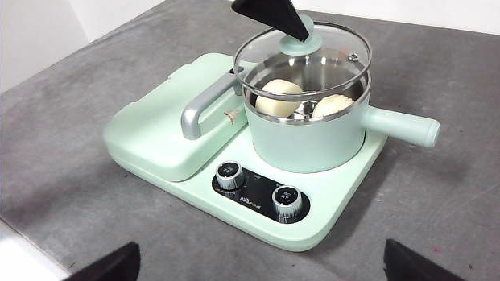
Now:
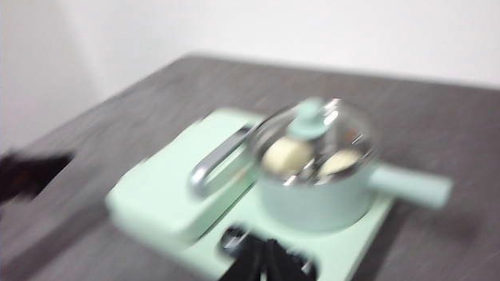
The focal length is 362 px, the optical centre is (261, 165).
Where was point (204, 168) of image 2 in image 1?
[195, 108]
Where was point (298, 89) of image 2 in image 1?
hidden
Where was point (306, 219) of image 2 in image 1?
[298, 158]
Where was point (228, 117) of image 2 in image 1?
[220, 57]
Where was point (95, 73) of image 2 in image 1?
[79, 15]
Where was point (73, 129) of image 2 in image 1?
[60, 71]
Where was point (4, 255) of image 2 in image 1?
out of view
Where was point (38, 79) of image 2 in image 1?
[20, 21]
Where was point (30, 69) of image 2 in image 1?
[11, 10]
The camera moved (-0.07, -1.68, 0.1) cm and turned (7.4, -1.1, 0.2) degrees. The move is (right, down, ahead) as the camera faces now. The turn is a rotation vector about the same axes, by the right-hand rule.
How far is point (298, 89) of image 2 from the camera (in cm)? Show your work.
Match in image 1: hidden, so can't triangulate
Estimated depth: about 85.1 cm
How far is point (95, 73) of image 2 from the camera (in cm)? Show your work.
Match in image 1: (79, 15)
Lens distortion: small
Without the rotation = (79, 15) rotated by (-7.4, 1.1, -0.2) degrees = (95, 69)
Parallax in y = 69 - 73 = -4 px, too small to triangulate
Estimated depth: about 158.9 cm
